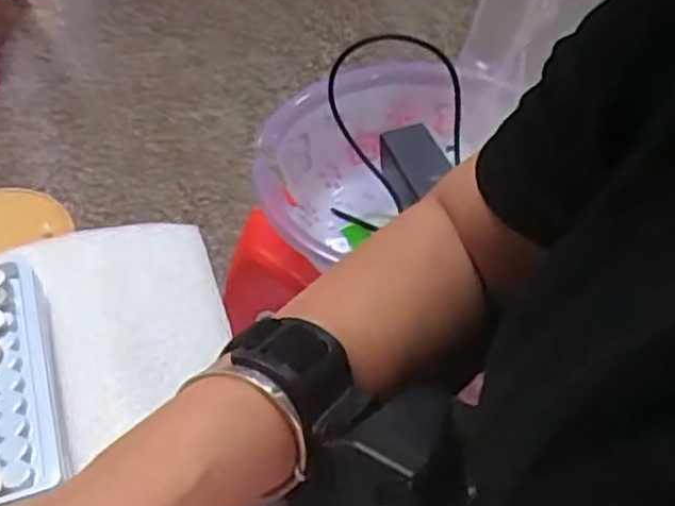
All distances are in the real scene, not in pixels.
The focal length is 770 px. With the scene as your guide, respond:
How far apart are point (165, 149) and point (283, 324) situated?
57.16 inches

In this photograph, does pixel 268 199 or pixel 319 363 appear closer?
pixel 319 363

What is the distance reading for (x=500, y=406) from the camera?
1.063 ft

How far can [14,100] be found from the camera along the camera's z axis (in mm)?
1851

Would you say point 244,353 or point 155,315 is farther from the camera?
point 155,315

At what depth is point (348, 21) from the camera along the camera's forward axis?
2.123 meters

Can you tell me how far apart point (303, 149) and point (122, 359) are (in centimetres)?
45.6

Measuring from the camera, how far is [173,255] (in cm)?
40.9

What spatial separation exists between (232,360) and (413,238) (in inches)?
4.33

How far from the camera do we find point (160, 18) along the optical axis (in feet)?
7.265

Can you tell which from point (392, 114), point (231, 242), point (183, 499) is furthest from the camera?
point (231, 242)

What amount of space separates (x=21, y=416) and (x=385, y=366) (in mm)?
152

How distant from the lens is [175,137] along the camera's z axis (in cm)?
169.8

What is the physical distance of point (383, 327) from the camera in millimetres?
316

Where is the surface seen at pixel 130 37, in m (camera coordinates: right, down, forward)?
(-0.580, -0.604, 2.114)

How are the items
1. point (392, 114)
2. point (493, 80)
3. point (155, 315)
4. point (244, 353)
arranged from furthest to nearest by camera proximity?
point (392, 114) → point (493, 80) → point (155, 315) → point (244, 353)

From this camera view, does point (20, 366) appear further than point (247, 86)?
No

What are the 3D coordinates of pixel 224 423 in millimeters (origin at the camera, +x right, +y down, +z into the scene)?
(-37, 56, 250)

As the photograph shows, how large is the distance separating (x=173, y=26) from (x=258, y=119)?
584 mm

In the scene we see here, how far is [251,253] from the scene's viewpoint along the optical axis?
76.6 centimetres

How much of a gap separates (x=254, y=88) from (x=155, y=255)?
1474 mm

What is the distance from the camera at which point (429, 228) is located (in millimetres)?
355

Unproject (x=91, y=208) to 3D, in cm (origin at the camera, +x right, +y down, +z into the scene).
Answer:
(-51.1, -9.2, 155.3)
